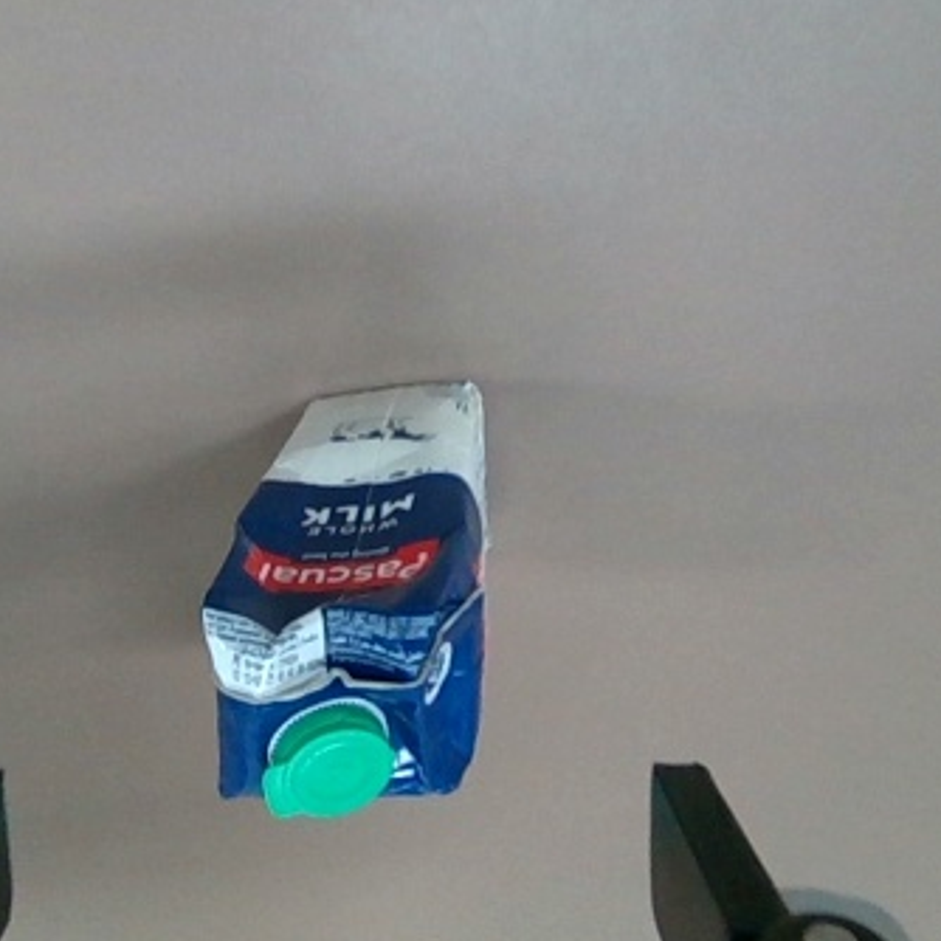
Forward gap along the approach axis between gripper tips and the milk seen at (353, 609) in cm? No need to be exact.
Approximately 11 cm.

